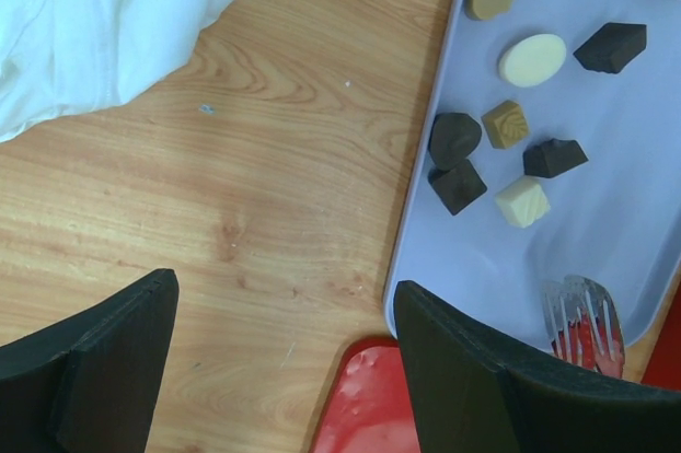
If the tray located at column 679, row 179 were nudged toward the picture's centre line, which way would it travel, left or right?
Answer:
left
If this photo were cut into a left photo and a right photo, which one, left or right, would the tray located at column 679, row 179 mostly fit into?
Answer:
right
